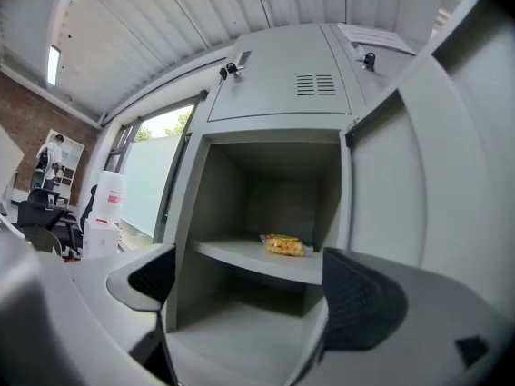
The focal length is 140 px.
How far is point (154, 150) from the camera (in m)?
1.623
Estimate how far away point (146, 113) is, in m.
1.981
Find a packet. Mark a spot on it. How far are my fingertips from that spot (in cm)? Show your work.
Where the fingertips would meet: pixel (238, 246), depth: about 10.7 cm
Packet: pixel (284, 244), depth: about 26.1 cm
Forward = object depth - fingertip depth = 26.1 - 10.7 = 15.4 cm
Right of the fingertips: about 8.4 cm
Down from the fingertips: about 7.5 cm
Straight-line distance = sqrt(forward^2 + right^2 + down^2) = sqrt(15.4^2 + 8.4^2 + 7.5^2) = 19.1 cm
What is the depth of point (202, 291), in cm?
27.2
